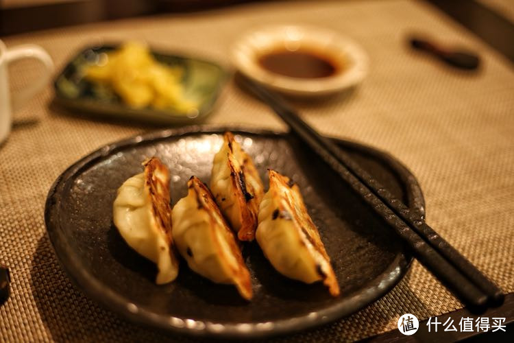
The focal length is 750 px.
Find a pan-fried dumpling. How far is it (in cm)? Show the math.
Pixel: (148, 217)
Opposite edges: (142, 162), (160, 283)
Size in the image = √((160 − 142)² + (283 − 162)²) = 122 px
Actual size ≈ 6.6 cm
Depth = focal length × actual size / size in the image = 750 × 6.6 / 122 = 40.6 cm
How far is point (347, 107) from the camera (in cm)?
62.1
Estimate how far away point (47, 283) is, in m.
0.422
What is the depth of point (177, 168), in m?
0.478
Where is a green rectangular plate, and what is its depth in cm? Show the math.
Pixel: (112, 106)
Opposite edges: (55, 88), (221, 90)
Size in the image = √((221 − 55)² + (90 − 88)²) = 166 px
Actual size ≈ 12.7 cm
Depth = focal length × actual size / size in the image = 750 × 12.7 / 166 = 57.4 cm
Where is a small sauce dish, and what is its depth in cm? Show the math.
Pixel: (301, 59)
Opposite edges: (231, 52), (368, 67)
Size in the image = √((368 − 231)² + (67 − 52)²) = 138 px
Actual size ≈ 11.9 cm
Depth = focal length × actual size / size in the image = 750 × 11.9 / 138 = 64.7 cm
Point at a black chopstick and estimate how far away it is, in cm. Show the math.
Pixel: (394, 214)
Opposite edges: (244, 78), (497, 304)
Size in the image = √((497 − 244)² + (304 − 78)²) = 339 px
Actual size ≈ 18.6 cm
Depth = focal length × actual size / size in the image = 750 × 18.6 / 339 = 41.2 cm
